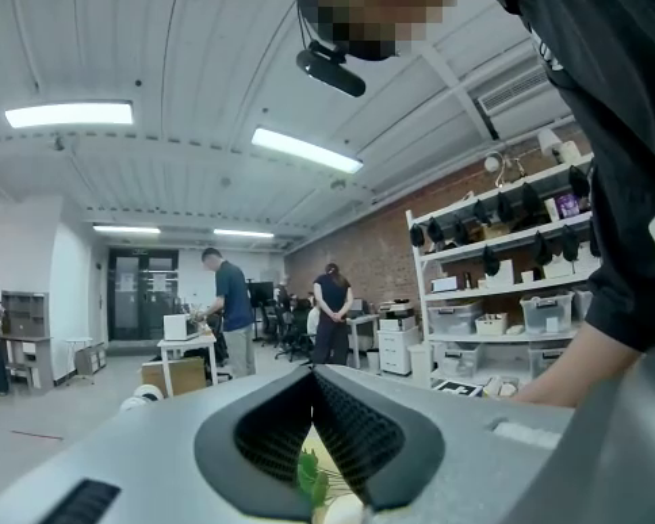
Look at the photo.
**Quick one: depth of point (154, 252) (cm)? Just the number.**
421.5

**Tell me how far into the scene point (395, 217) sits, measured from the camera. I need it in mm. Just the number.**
3197

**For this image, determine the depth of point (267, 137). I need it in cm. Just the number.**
156.8

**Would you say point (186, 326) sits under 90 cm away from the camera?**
No.

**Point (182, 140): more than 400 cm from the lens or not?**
No.

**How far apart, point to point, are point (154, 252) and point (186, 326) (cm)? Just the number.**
390.6

